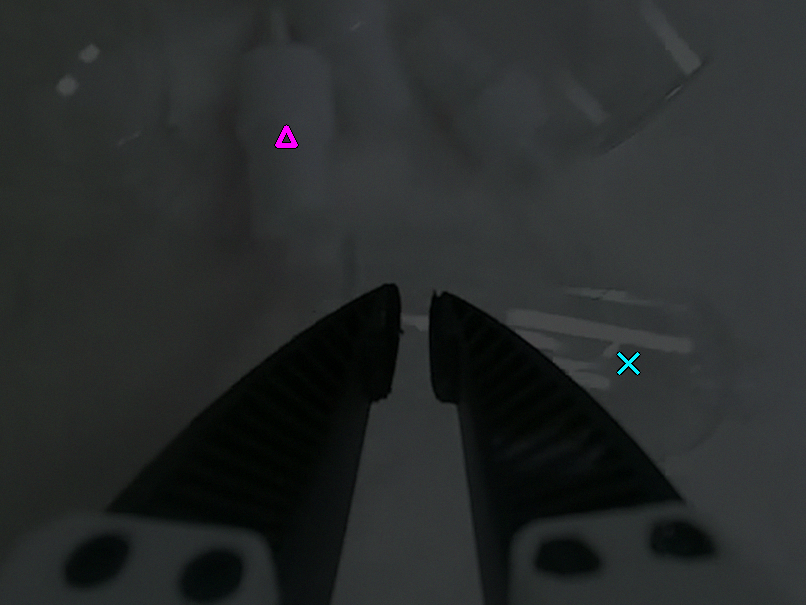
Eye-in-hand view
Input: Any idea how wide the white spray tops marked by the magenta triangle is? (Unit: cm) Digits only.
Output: 2.3
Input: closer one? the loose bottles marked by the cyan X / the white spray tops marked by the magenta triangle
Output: white spray tops
